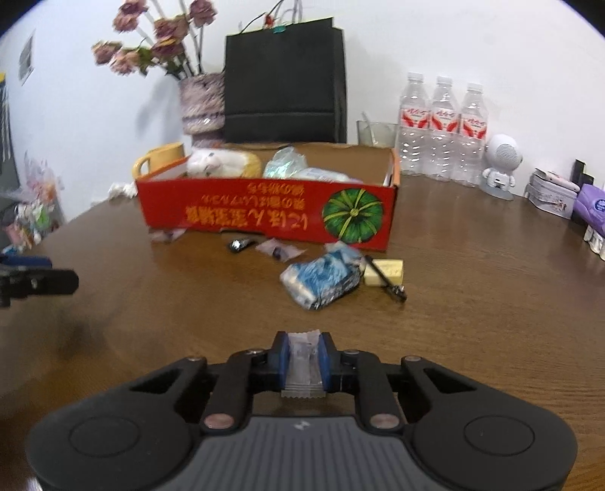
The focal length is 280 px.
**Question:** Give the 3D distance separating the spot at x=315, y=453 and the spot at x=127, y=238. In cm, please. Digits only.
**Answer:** 39

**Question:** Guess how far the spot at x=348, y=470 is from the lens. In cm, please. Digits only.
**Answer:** 4

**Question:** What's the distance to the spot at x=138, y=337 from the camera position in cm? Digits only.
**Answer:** 19

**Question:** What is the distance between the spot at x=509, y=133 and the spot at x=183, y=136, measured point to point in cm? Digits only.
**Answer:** 88

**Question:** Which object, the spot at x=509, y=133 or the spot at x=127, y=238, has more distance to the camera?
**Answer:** spot at x=509, y=133

